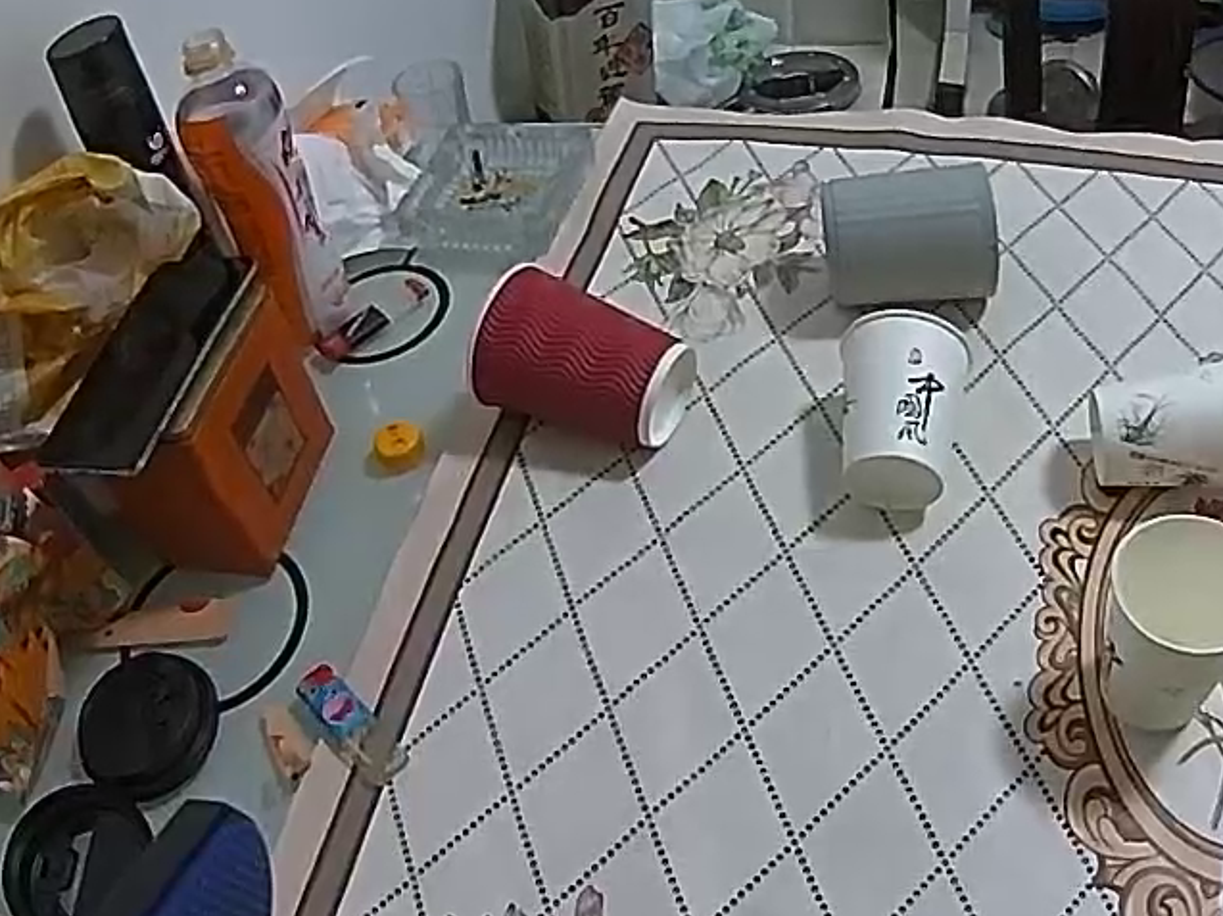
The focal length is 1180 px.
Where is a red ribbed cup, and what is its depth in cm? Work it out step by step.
Pixel: (584, 377)
Opposite edges: (555, 432), (610, 302)
Span in pixels = sqrt((610 - 555)**2 + (432 - 302)**2) = 141 px
Real span ~ 7.9 cm
Depth = focal length * real span / span in pixels = 1180 * 7.9 / 141 = 66.1 cm
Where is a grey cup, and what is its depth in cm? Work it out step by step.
Pixel: (911, 233)
Opposite edges: (825, 244), (997, 230)
Span in pixels = sqrt((997 - 825)**2 + (244 - 230)**2) = 173 px
Real span ~ 10.2 cm
Depth = focal length * real span / span in pixels = 1180 * 10.2 / 173 = 69.6 cm
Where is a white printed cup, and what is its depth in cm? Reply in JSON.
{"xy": [1175, 425], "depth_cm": 57.9}
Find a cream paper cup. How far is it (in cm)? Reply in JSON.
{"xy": [1189, 617], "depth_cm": 47.9}
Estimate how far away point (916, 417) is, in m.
0.596
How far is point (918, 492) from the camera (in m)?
0.605
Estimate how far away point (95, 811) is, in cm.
52.3
